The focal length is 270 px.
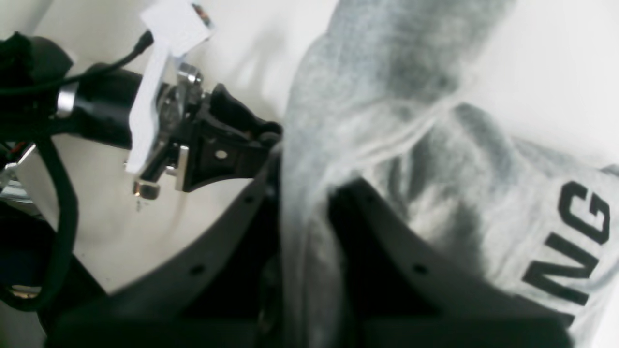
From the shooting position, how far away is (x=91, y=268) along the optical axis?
0.293m
